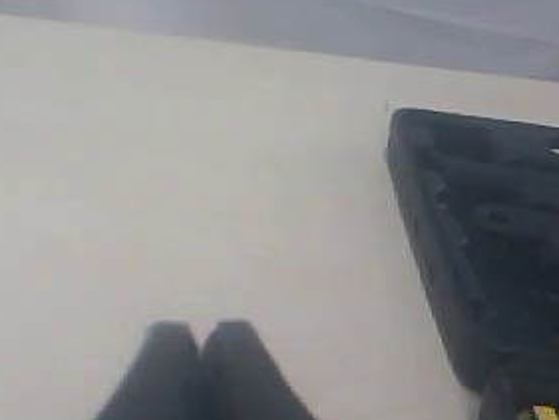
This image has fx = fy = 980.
Prompt: What's the z-distance of the open black toolbox at (x=452, y=257) from the camera? Tell me briefly. (Use NOT_FOUND if it's out of view.)
Response: Approximately 45.7 cm.

Prompt: distance from camera to the spot at (x=209, y=180)? Tell me briefly.
Response: Looks like 52.5 cm.

